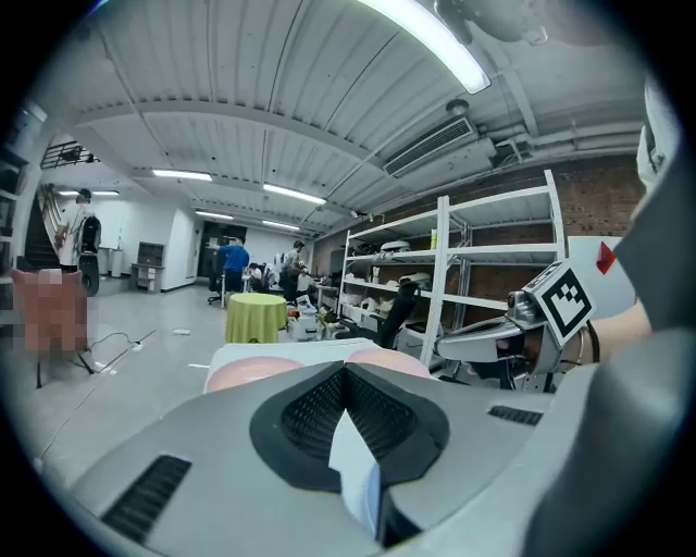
Between the point at column 325, row 175 and the point at column 457, row 199, the object deeper in the scene is the point at column 325, row 175.
Looking at the point at column 368, row 157 and the point at column 380, row 220, the camera sits closer to the point at column 368, row 157.
The depth at the point at column 417, row 326 is 5.6 ft.
Relative to the camera, the point at column 262, row 243 sits at a depth of 18.7 ft.
The distance from the camera to the point at column 336, row 265 comes out to 14.1 ft.
The distance of the point at column 325, row 175 from the point at column 457, row 199 is about 7.6 ft.
Going straight from the point at column 262, row 243 to the point at column 380, row 220 covers 14.6 ft.
Taking depth into account, the point at column 336, row 265 and the point at column 368, row 157 are 9.1 ft apart.
